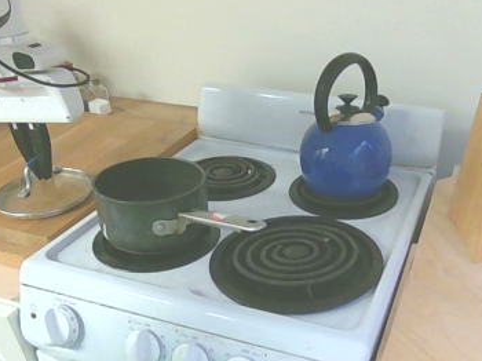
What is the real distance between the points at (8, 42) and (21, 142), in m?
0.157
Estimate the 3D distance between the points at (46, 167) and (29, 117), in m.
0.085
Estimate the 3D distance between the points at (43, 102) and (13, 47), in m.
0.080
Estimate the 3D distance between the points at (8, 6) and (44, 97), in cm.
12.4
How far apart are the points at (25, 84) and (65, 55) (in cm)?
7.1
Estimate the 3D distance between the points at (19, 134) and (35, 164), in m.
0.052
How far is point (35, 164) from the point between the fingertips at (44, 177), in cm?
2.5
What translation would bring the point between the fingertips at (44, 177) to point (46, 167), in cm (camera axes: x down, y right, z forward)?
-1.3, 1.1, -1.9
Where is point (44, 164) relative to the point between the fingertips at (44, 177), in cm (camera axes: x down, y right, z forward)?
-1.7, 1.1, -2.3
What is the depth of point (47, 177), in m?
0.864
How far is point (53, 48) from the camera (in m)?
0.770
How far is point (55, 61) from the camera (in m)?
0.760
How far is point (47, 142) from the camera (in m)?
0.846
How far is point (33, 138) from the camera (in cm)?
82.7
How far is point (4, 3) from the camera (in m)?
0.691
